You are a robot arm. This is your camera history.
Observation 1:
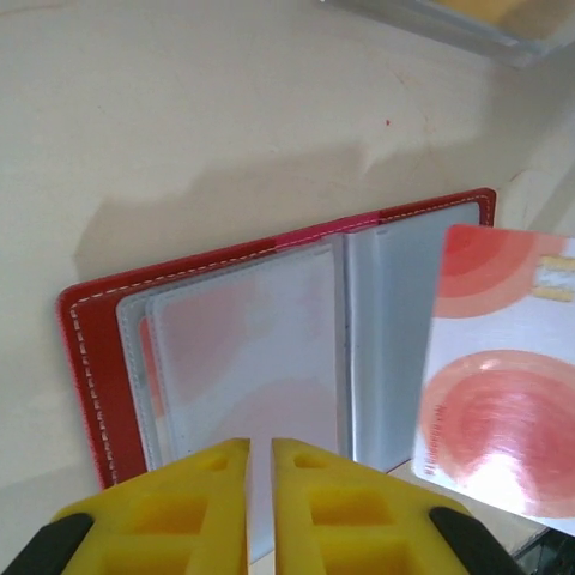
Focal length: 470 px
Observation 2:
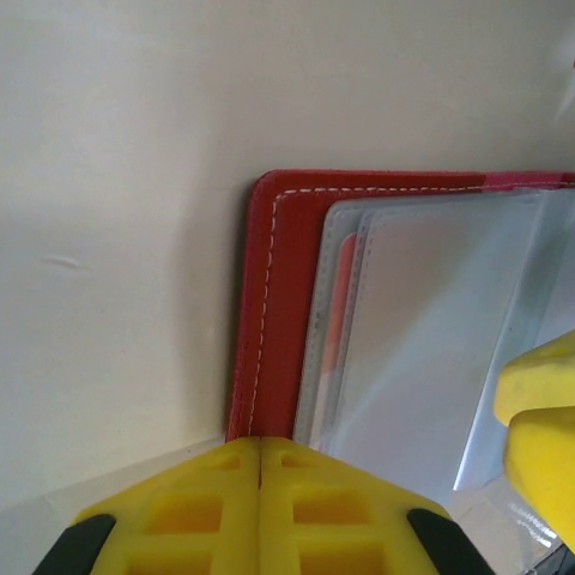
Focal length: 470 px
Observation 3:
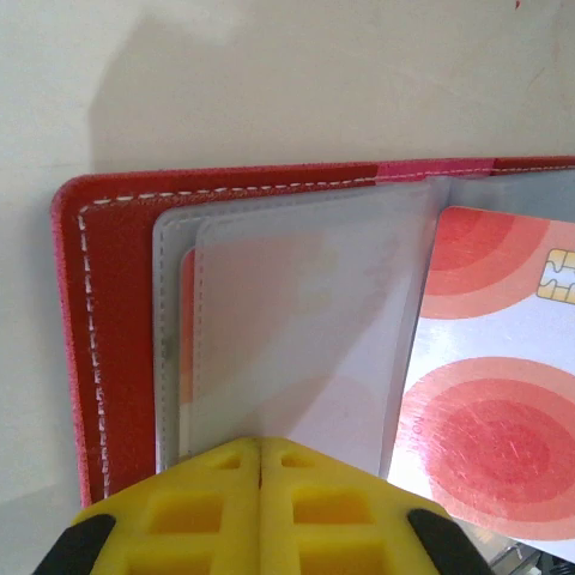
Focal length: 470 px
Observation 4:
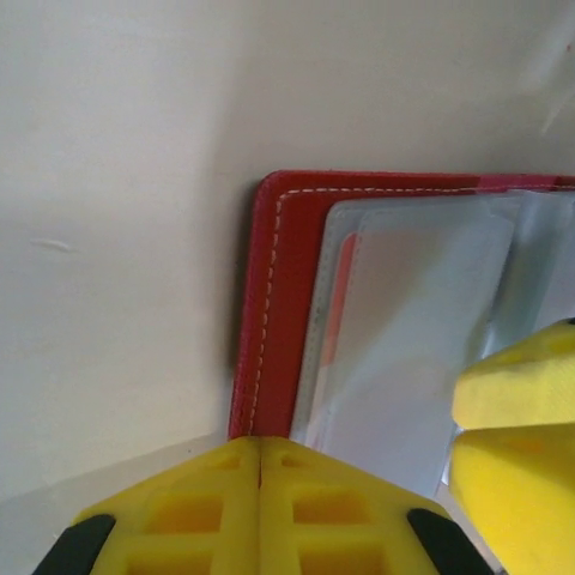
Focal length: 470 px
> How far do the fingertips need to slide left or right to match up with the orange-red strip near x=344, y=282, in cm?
1.6 to the right
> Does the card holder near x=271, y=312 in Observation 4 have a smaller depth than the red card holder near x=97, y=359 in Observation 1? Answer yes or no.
Yes.
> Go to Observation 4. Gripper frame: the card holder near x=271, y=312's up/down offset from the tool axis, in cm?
3.1 up
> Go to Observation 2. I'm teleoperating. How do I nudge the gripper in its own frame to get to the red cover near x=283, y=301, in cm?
0.4 to the right / 3.3 up / 0.6 forward
